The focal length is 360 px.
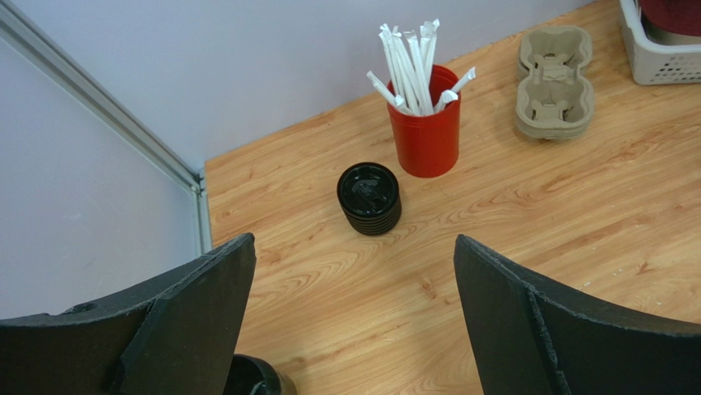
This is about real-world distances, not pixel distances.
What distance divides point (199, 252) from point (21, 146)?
32.4cm

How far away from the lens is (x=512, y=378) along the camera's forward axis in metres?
0.093

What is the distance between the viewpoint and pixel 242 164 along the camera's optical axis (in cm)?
71.8

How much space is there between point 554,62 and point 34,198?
0.782 metres

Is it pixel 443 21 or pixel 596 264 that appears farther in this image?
pixel 443 21

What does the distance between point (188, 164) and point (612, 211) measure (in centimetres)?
76.4

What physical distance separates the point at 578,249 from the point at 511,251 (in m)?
0.090

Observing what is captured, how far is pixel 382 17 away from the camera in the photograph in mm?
611

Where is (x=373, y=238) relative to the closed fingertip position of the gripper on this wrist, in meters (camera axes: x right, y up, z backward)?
(0.028, -0.042, -0.425)

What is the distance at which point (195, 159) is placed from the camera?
0.732m

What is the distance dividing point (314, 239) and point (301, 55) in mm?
321

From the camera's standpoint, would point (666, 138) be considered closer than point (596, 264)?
No

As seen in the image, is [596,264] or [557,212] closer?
[596,264]

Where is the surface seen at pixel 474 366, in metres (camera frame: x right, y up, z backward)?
(0.152, -0.213, -0.454)

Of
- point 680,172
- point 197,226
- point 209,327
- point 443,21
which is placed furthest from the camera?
point 197,226

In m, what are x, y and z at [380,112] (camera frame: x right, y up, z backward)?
(0.048, 0.175, -0.703)

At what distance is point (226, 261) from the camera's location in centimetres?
11.6

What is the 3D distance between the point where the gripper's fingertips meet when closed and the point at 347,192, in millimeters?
371

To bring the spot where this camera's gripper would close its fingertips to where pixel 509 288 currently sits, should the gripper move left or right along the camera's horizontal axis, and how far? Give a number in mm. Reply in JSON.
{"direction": "right", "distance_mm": 42}

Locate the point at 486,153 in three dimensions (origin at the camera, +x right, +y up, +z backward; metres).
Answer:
(0.222, 0.081, -0.604)

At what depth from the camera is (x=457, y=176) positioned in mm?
595

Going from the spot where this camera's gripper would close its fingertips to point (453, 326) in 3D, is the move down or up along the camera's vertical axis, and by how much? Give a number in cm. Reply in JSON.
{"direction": "down", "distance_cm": 15.3}

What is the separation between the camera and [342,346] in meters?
0.502

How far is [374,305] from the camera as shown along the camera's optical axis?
0.521 meters

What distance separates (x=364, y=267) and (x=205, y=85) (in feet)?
1.357

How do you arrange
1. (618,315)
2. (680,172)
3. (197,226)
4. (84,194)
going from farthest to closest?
(197,226), (680,172), (84,194), (618,315)

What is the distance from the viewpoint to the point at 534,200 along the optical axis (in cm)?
54.5
